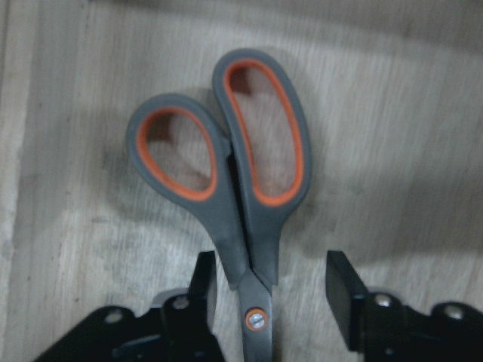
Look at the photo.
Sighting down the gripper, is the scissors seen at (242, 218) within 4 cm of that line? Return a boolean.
True

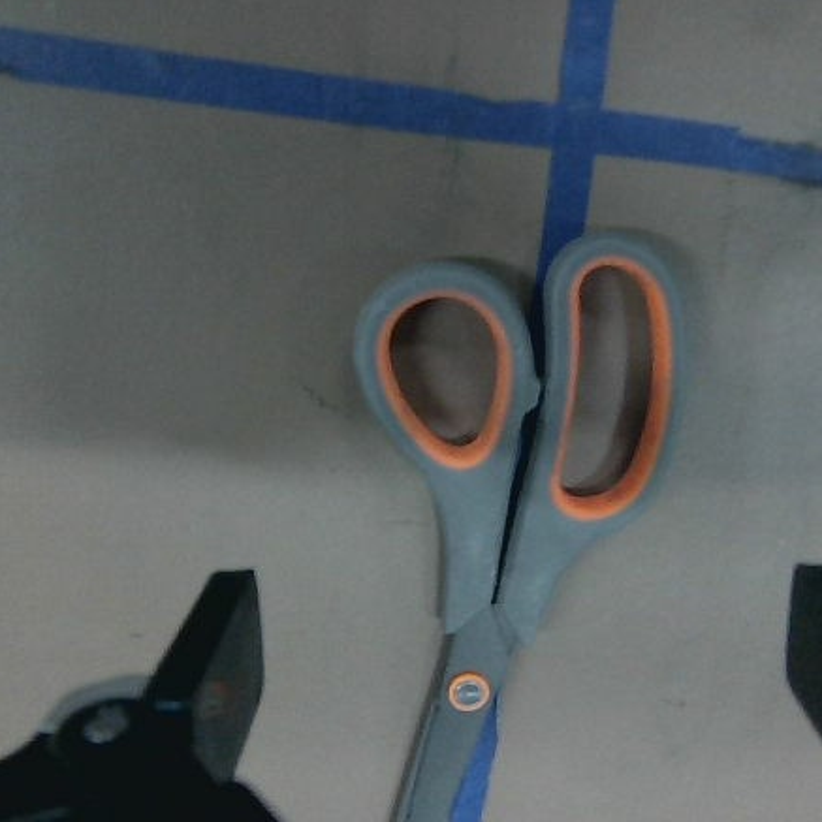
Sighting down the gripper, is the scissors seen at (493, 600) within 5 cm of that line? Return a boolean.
True

